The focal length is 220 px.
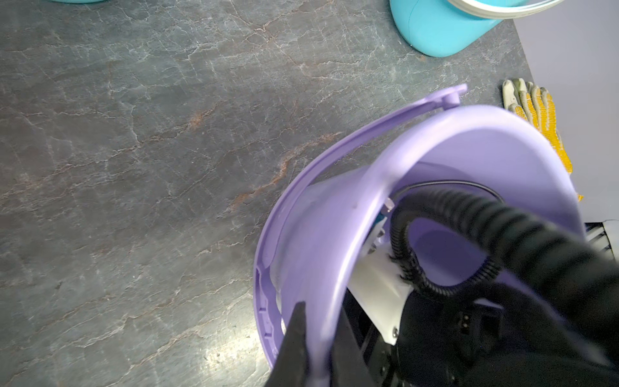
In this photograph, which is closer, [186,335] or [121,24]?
[186,335]

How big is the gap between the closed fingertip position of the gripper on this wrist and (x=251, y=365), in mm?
203

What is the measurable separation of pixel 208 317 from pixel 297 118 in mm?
245

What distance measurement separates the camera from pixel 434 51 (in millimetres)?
365

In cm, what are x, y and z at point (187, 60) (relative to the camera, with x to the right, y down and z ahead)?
(-14.9, -14.7, 26.2)

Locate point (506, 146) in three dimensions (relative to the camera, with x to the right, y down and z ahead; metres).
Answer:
(0.089, -0.019, 0.098)

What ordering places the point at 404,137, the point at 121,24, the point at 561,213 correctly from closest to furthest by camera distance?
the point at 404,137
the point at 561,213
the point at 121,24

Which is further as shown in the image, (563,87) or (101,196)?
(563,87)

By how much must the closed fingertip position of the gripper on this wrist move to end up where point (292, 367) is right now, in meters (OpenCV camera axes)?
(-0.006, -0.004, -0.034)

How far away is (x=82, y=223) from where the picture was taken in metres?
0.211

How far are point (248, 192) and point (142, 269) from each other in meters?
0.128

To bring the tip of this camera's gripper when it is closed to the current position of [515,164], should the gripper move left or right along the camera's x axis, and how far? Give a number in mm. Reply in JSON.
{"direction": "right", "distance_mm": 99}

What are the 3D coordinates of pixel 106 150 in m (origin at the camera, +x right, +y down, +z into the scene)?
(-0.212, -0.040, 0.225)

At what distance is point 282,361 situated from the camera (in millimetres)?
65

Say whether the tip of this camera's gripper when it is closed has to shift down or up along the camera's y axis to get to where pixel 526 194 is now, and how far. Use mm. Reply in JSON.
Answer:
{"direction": "up", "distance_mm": 49}

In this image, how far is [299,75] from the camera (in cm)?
30.4

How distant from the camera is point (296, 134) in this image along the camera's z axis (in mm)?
291

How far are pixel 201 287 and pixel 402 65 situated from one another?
422mm

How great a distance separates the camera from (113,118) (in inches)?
9.08

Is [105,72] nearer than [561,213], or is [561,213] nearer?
[561,213]

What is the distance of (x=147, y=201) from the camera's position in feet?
0.754

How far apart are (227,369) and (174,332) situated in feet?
0.218

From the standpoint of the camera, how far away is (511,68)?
0.465 metres

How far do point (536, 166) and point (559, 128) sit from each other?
58.7 centimetres

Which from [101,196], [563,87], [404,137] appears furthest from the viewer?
[563,87]

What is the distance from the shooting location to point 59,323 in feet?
0.646

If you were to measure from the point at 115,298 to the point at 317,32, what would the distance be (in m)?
0.392
